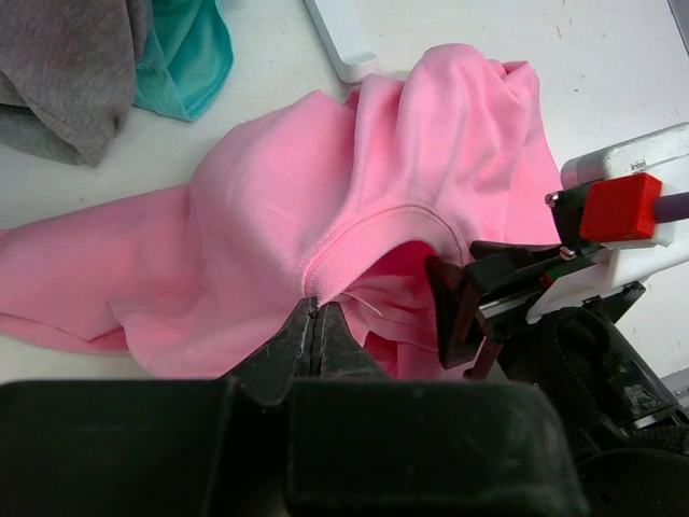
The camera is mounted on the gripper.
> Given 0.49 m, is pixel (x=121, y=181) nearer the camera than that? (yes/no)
Yes
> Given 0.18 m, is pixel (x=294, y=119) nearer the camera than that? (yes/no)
No
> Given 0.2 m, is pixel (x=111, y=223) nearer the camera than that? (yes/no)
No
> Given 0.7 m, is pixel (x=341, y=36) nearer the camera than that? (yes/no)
Yes
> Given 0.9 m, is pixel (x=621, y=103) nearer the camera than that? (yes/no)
Yes
